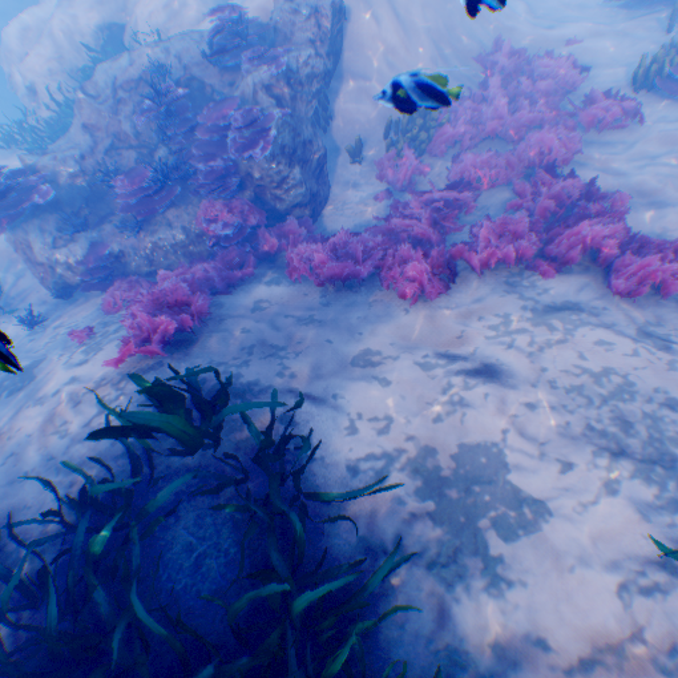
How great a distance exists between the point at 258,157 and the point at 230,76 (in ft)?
12.7

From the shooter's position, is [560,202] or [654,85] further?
[654,85]

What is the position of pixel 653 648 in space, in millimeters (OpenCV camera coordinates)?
(2492, 2461, 3403)

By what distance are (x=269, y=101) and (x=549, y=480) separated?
332 inches

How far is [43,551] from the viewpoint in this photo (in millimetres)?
4317

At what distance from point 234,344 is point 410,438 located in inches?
108

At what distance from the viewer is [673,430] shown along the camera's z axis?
14.8 feet

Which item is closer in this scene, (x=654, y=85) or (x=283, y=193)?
(x=283, y=193)

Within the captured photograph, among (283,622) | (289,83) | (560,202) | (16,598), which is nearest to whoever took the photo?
(283,622)

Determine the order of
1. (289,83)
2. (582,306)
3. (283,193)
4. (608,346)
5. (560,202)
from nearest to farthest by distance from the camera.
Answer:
1. (608,346)
2. (582,306)
3. (560,202)
4. (283,193)
5. (289,83)

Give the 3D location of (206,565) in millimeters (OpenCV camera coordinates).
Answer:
(-1259, 2152, 3926)

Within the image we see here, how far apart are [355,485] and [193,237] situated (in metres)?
6.54

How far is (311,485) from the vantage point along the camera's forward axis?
442 centimetres

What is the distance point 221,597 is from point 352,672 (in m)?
1.32

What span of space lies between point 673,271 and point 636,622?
4.54 m

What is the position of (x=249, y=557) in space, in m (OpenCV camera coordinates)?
(-0.86, 2.07, 3.94)

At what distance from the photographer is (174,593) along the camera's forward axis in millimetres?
3802

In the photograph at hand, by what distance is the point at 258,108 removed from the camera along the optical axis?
29.0 feet

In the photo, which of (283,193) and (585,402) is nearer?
(585,402)

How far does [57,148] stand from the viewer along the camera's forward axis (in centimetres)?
974

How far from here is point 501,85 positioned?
1149cm

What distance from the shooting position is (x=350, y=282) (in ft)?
23.0

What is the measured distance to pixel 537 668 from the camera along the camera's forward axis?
343cm
